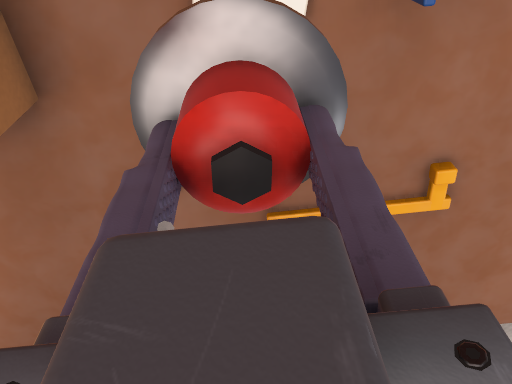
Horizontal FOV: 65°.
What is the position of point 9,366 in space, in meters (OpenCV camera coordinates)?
(-0.038, 0.027, 0.062)

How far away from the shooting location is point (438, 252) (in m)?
0.487

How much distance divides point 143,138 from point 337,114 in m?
0.082

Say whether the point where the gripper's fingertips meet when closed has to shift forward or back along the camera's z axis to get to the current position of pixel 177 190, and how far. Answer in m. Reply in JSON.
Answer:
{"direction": "back", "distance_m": 0.026}

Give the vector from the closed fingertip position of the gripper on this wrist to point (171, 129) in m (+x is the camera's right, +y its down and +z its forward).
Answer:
(-0.027, 0.001, -0.012)

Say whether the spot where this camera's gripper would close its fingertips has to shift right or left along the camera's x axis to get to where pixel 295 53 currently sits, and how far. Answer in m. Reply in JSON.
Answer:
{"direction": "right", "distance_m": 0.021}

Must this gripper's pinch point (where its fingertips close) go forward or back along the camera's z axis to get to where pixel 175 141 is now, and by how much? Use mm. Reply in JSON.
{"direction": "back", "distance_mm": 35}

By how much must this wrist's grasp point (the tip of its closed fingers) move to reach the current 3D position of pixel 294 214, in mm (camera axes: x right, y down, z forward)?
(47, 50, 265)

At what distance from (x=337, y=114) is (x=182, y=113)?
6.7 centimetres

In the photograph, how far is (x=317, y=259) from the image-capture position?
0.044 meters

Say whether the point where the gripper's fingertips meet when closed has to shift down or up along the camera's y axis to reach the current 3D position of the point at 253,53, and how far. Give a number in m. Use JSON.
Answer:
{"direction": "up", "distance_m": 0.026}

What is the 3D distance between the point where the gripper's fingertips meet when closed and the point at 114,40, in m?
0.221

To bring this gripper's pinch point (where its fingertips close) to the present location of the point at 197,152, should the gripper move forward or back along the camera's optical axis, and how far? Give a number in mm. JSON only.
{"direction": "back", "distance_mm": 39}

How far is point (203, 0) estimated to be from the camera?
14.6cm

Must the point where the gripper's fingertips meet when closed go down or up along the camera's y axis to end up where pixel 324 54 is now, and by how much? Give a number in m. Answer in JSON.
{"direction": "up", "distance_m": 0.027}

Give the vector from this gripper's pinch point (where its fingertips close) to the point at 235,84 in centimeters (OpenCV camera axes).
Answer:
(-0.1, -0.9, -3.8)

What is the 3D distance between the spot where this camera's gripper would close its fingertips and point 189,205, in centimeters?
27.4

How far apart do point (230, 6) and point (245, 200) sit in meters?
0.069

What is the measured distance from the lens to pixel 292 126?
0.422 ft

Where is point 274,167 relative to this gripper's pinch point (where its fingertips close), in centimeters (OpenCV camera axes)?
(1.2, 1.7, -3.6)
